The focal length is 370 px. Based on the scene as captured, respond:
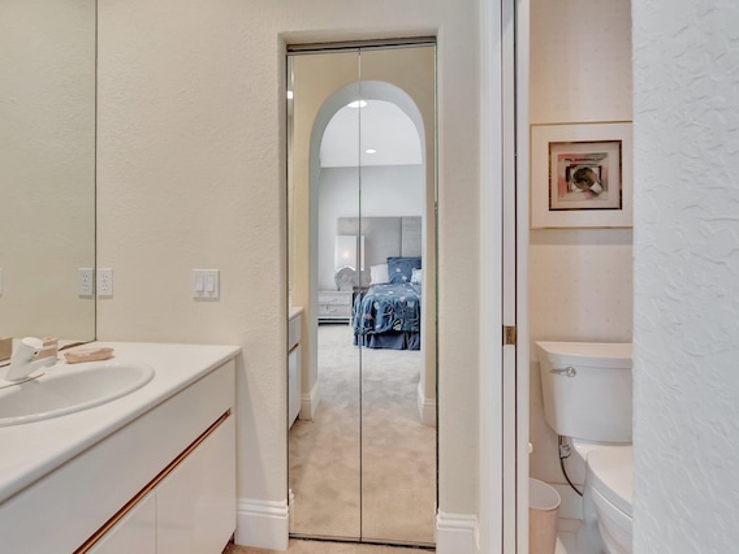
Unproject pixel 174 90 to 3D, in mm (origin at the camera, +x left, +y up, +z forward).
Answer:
(849, 813, 1589)

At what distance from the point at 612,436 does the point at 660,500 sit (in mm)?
1465

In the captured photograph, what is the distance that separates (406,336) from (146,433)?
1.14 m

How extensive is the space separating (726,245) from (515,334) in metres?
1.01

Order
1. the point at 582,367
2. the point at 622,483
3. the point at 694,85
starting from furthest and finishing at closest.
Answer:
the point at 582,367
the point at 622,483
the point at 694,85

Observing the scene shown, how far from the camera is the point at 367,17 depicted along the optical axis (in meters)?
1.54

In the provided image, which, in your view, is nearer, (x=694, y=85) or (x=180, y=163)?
(x=694, y=85)

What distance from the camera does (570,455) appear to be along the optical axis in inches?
66.7

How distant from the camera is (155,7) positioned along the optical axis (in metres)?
1.59

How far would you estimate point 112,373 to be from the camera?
128cm

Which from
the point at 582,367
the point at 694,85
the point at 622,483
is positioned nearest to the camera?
the point at 694,85

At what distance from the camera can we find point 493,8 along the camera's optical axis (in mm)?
1205

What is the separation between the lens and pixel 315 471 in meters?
1.77

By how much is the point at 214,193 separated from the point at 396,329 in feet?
3.41

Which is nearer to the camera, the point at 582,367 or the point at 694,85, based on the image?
the point at 694,85

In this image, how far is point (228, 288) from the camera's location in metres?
1.59

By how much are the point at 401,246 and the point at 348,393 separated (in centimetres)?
75

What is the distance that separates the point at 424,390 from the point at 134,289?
1404mm

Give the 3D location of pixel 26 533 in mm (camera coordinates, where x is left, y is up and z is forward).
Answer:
(648, -485, 678)

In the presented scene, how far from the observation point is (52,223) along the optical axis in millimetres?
1478

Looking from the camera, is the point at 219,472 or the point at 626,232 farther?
the point at 626,232

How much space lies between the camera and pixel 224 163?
62.2 inches

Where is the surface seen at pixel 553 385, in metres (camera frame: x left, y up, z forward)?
(-0.77, -0.45, 1.59)
